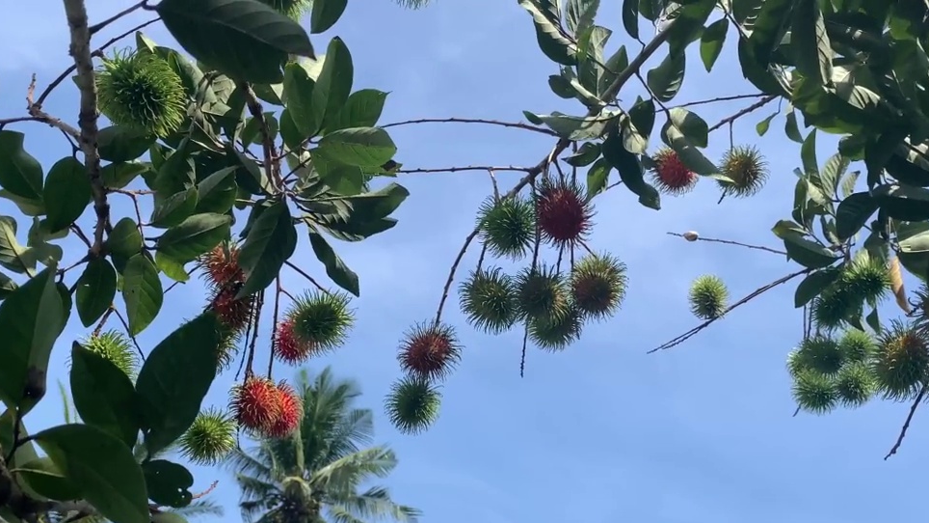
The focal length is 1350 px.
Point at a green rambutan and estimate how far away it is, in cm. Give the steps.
Pixel: (141, 93)
Edges: (100, 66), (182, 122)
Span in the image = sqrt((182 - 100)^2 + (122 - 66)^2) = 99 px
True span ≈ 5.6 cm
Distance = focal length * true span / span in the image = 1350 * 5.6 / 99 = 76.4 cm
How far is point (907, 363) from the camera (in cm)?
95.2
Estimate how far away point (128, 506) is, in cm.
45.2
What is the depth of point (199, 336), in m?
0.493
